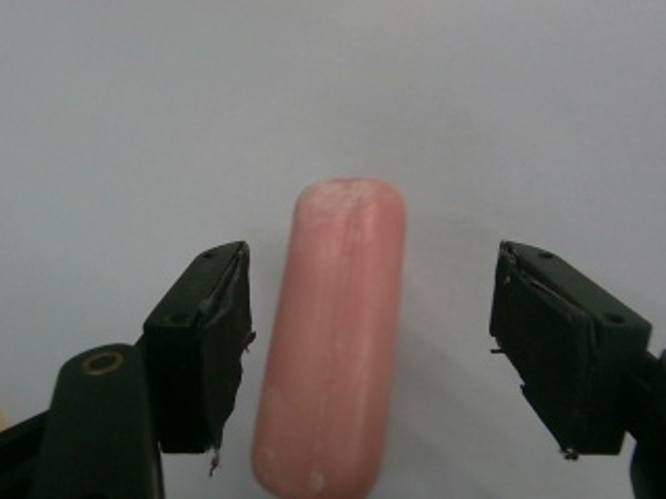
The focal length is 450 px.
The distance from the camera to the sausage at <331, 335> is 4 in.
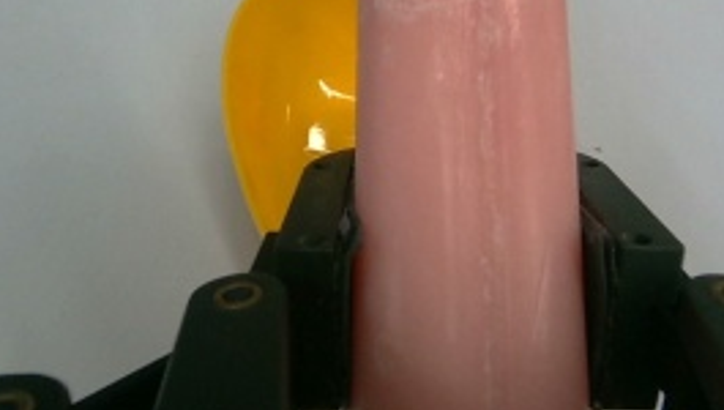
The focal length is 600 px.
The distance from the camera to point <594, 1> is 9 in.
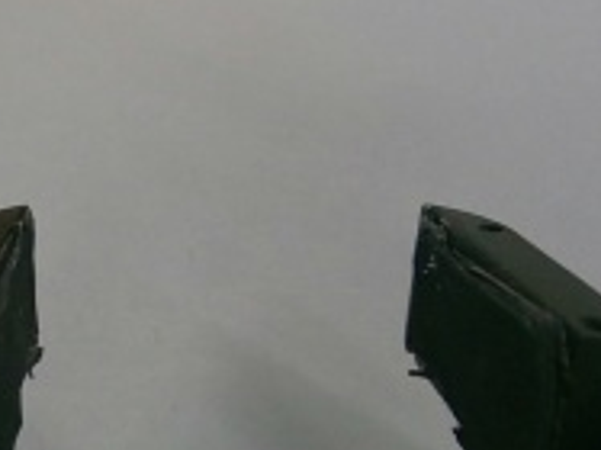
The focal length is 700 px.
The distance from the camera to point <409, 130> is 7 in.
